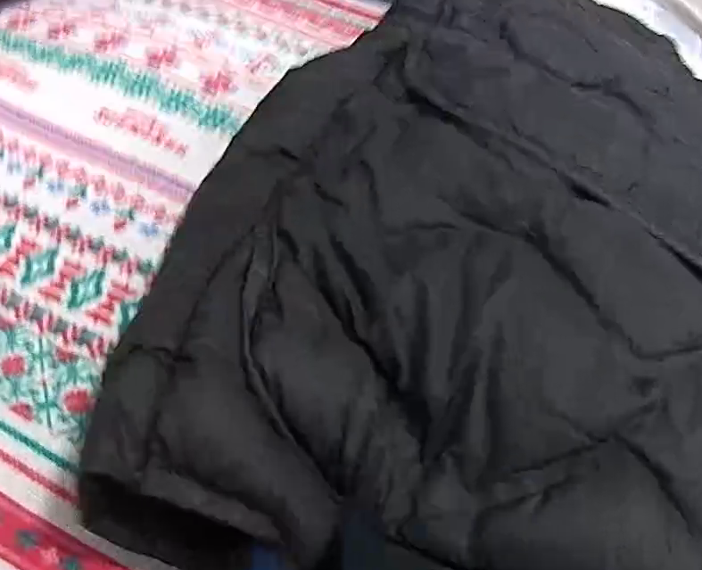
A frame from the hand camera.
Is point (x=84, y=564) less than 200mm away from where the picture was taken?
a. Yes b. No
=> a.
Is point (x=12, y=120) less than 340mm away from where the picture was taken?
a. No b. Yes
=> b.
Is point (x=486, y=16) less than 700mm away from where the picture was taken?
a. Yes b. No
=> a.
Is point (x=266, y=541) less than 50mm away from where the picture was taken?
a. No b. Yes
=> a.
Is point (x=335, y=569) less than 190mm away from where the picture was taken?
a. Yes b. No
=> a.
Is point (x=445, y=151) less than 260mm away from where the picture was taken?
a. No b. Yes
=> b.
